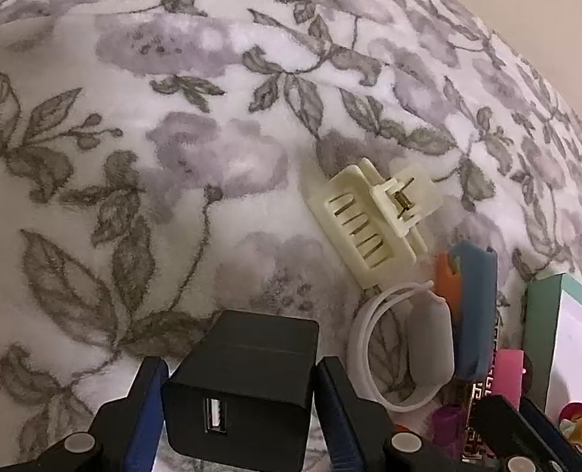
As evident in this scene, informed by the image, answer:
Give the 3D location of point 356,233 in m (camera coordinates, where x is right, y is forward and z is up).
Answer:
(0.030, 0.180, 0.001)

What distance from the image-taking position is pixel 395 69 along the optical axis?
24.1 centimetres

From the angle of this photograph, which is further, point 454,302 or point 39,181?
point 454,302

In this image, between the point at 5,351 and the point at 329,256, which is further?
the point at 329,256

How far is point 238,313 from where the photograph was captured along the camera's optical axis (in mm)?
147

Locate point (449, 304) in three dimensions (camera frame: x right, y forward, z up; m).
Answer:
(0.078, 0.185, -0.032)

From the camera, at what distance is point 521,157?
288mm

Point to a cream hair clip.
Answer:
(374, 214)

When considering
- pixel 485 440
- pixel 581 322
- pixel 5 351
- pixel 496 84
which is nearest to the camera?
pixel 5 351

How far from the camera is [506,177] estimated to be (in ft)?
0.886

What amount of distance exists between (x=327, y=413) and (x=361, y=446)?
23 millimetres

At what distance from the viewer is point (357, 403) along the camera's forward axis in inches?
3.67

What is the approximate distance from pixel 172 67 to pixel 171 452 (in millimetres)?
181

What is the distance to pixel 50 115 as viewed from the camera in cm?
15.6

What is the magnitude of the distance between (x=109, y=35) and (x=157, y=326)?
0.146 meters

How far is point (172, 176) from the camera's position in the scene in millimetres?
170

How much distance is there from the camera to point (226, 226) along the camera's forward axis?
0.173 meters

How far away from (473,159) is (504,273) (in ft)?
0.261

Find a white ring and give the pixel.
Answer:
(364, 330)
